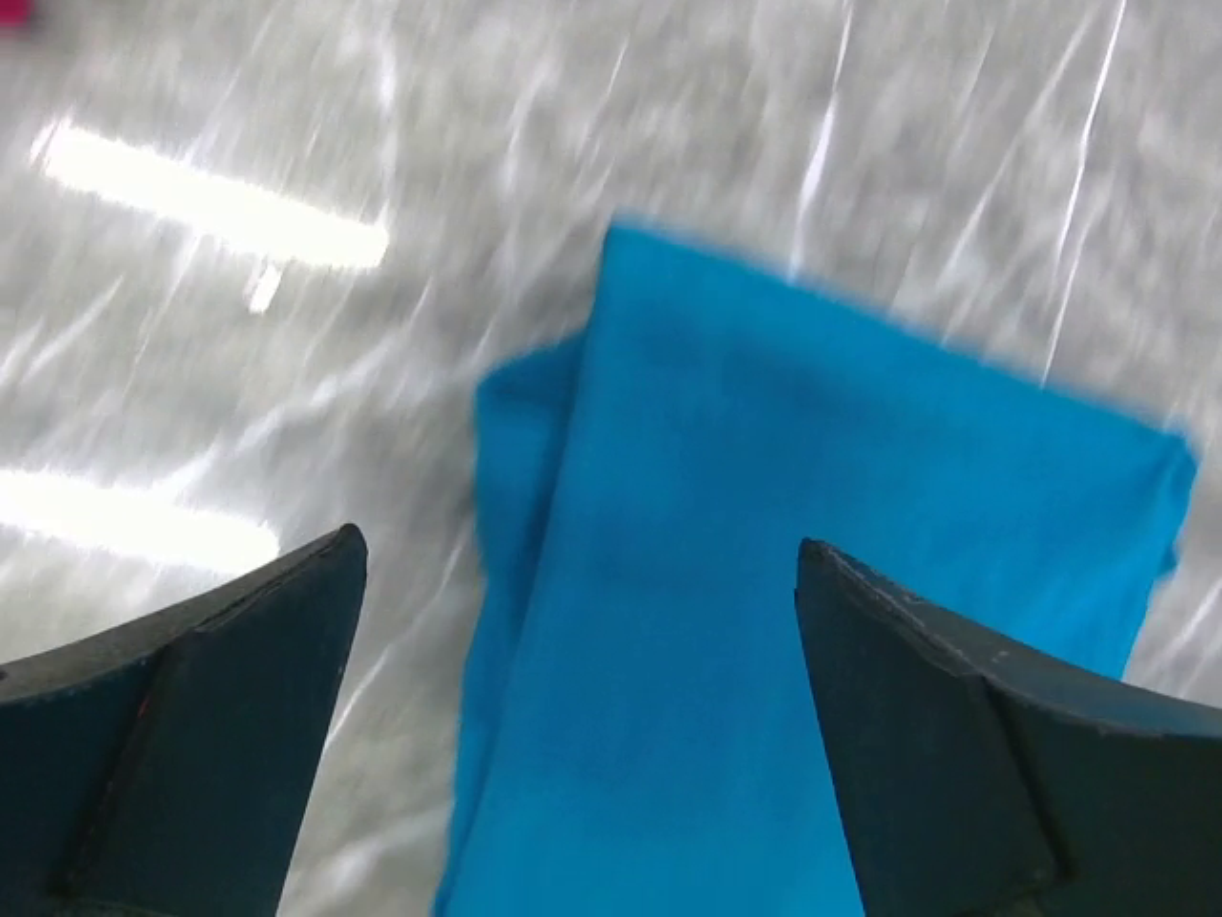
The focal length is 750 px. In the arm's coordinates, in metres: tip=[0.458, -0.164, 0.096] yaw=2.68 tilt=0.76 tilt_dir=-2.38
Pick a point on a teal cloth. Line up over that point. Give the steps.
Teal cloth: pixel (732, 415)
Going straight down, the gripper lands at: (517, 485)
Gap right in the picture ~ 0.062 m
Gap up in the picture ~ 0.019 m
Picture right, in the arm's axes = (cos(yaw), sin(yaw)) = (cos(2.68), sin(2.68)) = (-0.895, 0.445)
Picture up, in the arm's axes = (-sin(yaw), cos(yaw)) = (-0.445, -0.895)
Move = gap right * picture right + gap up * picture up = 0.062 * (-0.895, 0.445) + 0.019 * (-0.445, -0.895) = (-0.064, 0.011) m
Target = tip + move = (0.458, -0.164) + (-0.064, 0.011) = (0.394, -0.153) m
Length of the move = sqrt((-0.064)**2 + 0.011**2) = 0.065 m
Lined up already (within 0.02 m)? 0.065 >= 0.02, so no
